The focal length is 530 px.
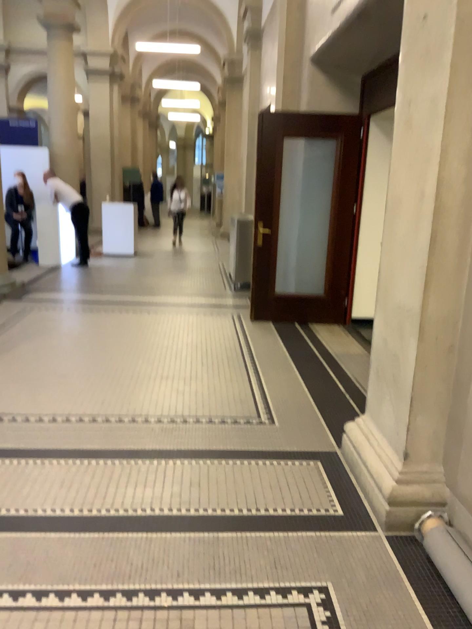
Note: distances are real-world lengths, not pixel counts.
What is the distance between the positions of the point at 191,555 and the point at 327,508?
0.68 meters

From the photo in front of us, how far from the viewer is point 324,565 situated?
2.11 metres

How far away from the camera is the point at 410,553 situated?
219 centimetres

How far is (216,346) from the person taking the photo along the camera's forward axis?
4.41m

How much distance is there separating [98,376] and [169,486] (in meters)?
1.52

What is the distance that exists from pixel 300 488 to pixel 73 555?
1083 millimetres

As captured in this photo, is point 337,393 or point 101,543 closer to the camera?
point 101,543

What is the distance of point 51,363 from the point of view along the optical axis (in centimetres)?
407

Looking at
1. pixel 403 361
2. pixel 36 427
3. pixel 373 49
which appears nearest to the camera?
pixel 403 361

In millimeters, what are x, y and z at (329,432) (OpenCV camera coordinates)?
(576, 763, 3215)

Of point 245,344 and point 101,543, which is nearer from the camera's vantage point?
point 101,543

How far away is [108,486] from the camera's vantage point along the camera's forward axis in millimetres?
2576

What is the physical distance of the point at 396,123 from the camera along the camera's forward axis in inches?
94.6

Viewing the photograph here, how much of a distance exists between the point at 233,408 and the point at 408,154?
75.0 inches

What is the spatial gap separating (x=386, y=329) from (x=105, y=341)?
2628mm

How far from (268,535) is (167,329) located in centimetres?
269

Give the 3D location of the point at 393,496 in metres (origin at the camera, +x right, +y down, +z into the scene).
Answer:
(0.70, 0.83, 2.32)

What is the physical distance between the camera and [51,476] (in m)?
2.66

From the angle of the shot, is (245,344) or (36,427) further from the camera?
(245,344)

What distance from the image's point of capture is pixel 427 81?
2.12m

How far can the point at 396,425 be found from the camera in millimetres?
2439

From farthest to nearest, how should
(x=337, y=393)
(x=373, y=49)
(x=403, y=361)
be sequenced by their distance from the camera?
(x=373, y=49), (x=337, y=393), (x=403, y=361)

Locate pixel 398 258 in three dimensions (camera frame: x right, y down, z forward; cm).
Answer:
(75, -23, 241)
